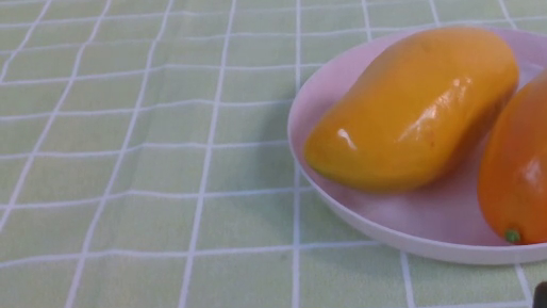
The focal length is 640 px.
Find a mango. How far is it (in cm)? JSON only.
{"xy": [427, 100], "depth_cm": 27.7}
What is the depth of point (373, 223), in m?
0.267
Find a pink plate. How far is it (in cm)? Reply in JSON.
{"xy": [436, 222], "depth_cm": 29.0}
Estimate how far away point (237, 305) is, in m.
0.263
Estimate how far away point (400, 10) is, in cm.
44.3
